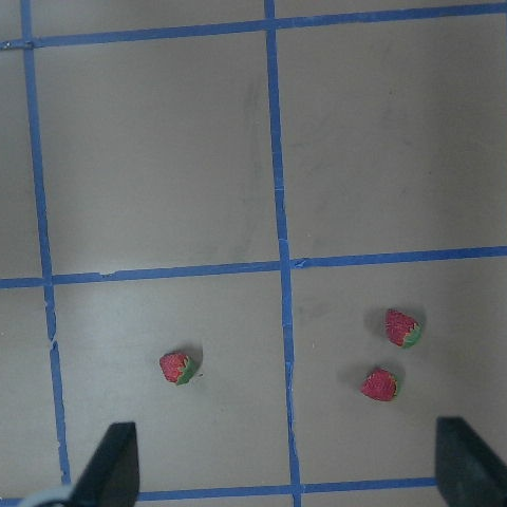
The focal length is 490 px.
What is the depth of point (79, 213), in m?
0.498
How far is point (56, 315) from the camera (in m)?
0.506
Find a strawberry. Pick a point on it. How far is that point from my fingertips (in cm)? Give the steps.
Where the fingertips would meet: at (283, 431), depth: about 16.0 cm
Strawberry: at (404, 330), depth: about 47.2 cm
Forward = object depth - fingertip depth = 47.2 - 16.0 = 31.2 cm
Right of the fingertips: about 13.9 cm
Down from the fingertips: about 1.4 cm
Straight-line distance = sqrt(forward^2 + right^2 + down^2) = sqrt(31.2^2 + 13.9^2 + 1.4^2) = 34.2 cm
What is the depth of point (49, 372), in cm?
51.1
